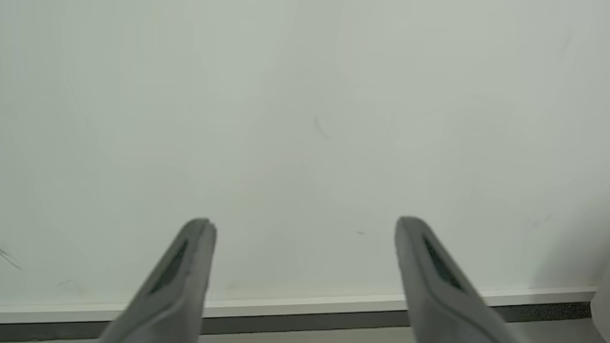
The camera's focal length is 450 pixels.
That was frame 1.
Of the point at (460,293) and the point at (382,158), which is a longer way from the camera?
point at (382,158)
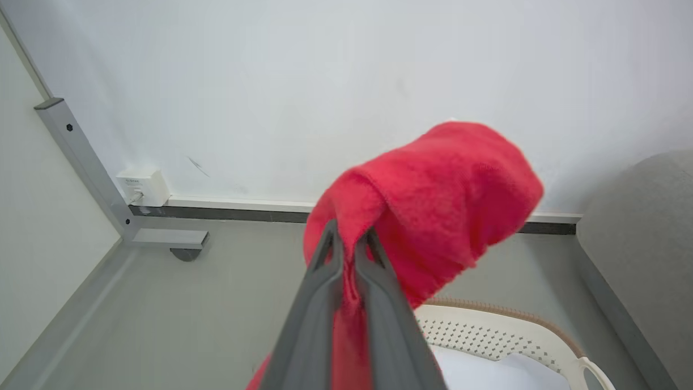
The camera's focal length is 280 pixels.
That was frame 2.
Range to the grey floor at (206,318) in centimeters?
55.2
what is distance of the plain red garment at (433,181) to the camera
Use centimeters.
8.7
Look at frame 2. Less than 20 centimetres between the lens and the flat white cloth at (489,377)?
no
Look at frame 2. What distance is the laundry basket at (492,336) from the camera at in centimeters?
44.7
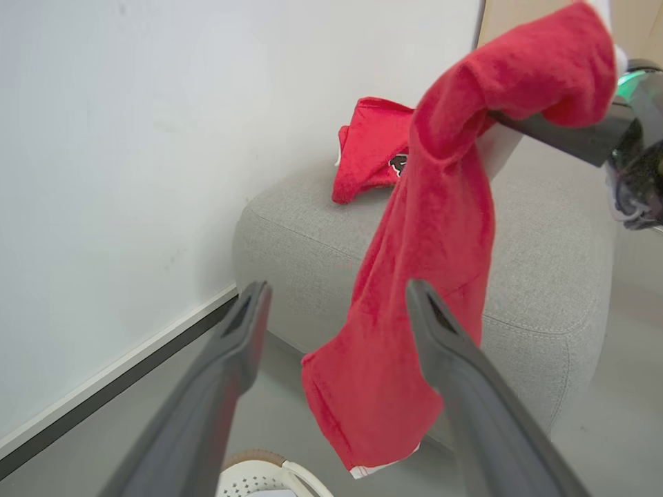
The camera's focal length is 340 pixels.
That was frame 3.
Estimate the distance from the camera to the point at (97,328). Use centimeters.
55.9
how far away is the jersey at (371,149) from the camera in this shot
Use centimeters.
51.6
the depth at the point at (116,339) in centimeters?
59.3
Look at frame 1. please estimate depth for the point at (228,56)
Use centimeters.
57.4
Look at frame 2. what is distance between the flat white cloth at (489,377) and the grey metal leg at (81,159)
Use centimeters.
82.0
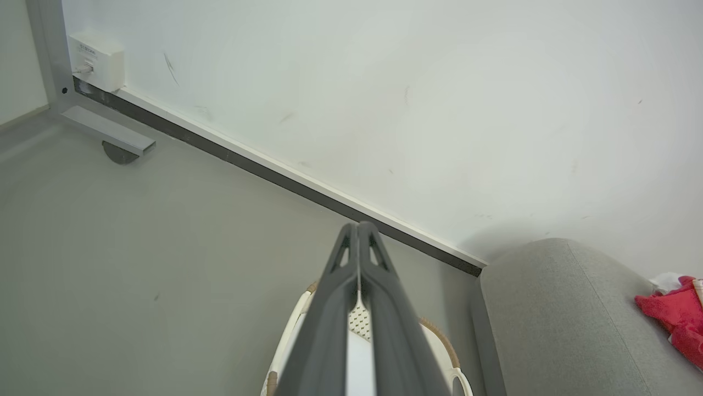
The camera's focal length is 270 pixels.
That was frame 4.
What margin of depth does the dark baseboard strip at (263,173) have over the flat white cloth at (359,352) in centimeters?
23.2
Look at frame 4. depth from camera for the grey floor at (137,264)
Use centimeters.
46.1
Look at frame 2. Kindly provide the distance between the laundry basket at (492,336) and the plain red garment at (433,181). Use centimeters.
48.2
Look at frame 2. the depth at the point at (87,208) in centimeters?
52.1
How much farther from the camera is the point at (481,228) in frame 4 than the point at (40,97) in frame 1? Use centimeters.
19.5
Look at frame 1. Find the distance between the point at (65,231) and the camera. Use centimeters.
65.3
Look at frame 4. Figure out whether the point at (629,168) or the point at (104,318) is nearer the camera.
point at (104,318)
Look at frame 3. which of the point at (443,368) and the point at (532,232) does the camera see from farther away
point at (532,232)
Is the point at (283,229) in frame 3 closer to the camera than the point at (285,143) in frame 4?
yes
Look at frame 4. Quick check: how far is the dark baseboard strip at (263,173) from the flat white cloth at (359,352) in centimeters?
49.4
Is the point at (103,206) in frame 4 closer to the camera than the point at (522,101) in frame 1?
yes
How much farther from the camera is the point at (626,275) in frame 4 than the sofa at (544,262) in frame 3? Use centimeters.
11.5
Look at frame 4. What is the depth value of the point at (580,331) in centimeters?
45.0
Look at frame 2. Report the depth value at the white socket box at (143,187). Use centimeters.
66.5
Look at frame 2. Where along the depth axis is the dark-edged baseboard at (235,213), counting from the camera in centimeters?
75.6
